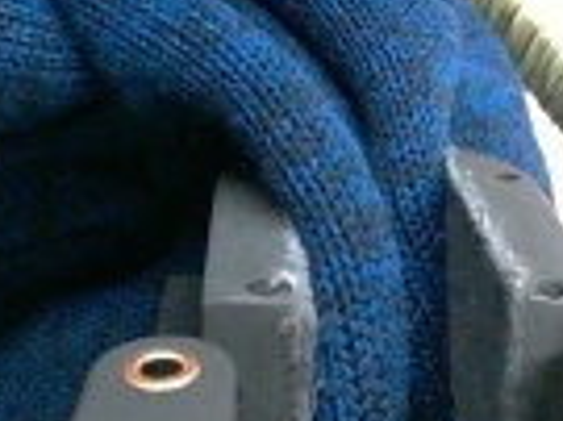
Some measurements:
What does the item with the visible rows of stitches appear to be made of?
It appears to be made of knitted yarn.

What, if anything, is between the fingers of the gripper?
A fold of blue knitted fabric is between the gripper's fingers.

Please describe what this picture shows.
The picture shows a close-up of blue knitted fabric with dark flecks, with a fold of it between two grey gripper fingers.

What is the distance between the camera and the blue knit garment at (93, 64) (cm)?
roughly 9.5 cm

